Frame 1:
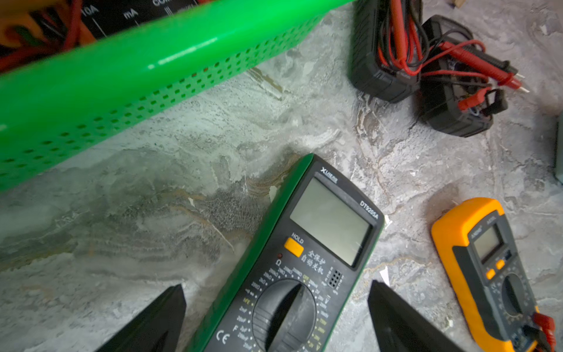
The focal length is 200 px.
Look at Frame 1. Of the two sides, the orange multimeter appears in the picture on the right.
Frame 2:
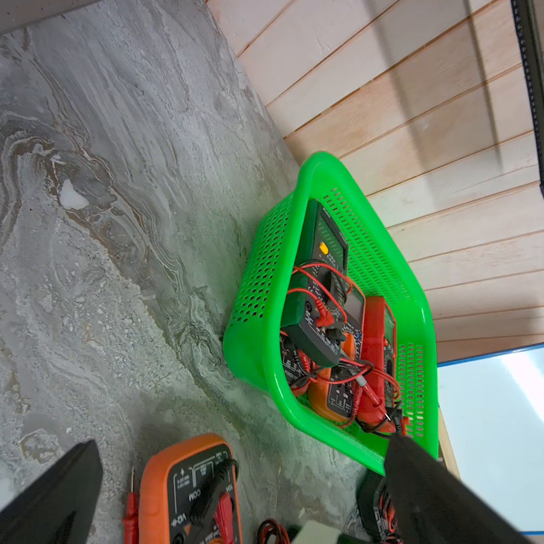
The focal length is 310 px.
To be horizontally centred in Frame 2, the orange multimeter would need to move right.
